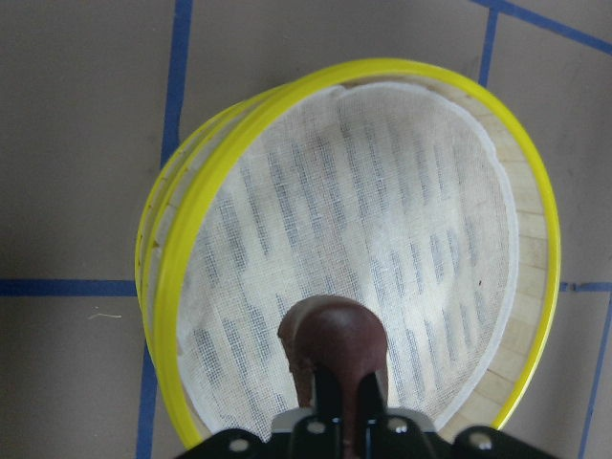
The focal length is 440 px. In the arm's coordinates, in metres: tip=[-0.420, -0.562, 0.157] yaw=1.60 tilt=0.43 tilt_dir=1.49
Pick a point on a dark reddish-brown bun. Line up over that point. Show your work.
Dark reddish-brown bun: at (331, 345)
Going straight down, the gripper lands at: (270, 321)
Error right in the image ≈ -0.012 m, ignoring height (the point only appears right of the landing spot because of the viewpoint)
Error up in the image ≈ 0.023 m, ignoring height (the point only appears below the landing spot because of the viewpoint)
Image right, in the arm's axes = (cos(yaw), sin(yaw)) = (cos(1.60), sin(1.60)) = (-0.029, 1.000)
Image up, in the arm's axes = (-sin(yaw), cos(yaw)) = (-1.000, -0.029)
Move = error right × image right + error up × image up = -0.012 × (-0.029, 1.000) + 0.023 × (-1.000, -0.029) = (-0.023, -0.013) m
Target = tip + move = (-0.420, -0.562) + (-0.023, -0.013) = (-0.443, -0.575) m
Distance to move = √((-0.023)² + (-0.013)²) = 0.026 m
Lined up before moving (within 0.02 m)? 0.026 ≥ 0.02, so no
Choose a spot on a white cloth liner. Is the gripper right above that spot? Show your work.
White cloth liner: at (382, 210)
Going straight down, the gripper lands at: (270, 321)
Error right in the image ≈ 0.069 m
Error up in the image ≈ 0.054 m
Image right, in the arm's axes = (cos(yaw), sin(yaw)) = (cos(1.60), sin(1.60)) = (-0.029, 1.000)
Image up, in the arm's axes = (-sin(yaw), cos(yaw)) = (-1.000, -0.029)
Move = error right × image right + error up × image up = 0.069 × (-0.029, 1.000) + 0.054 × (-1.000, -0.029) = (-0.056, 0.067) m
Target = tip + move = (-0.420, -0.562) + (-0.056, 0.067) = (-0.476, -0.495) m
Distance to move = √((-0.056)² + 0.067²) = 0.087 m
Lined up (within 0.02 m)? 0.087 ≥ 0.02, so no
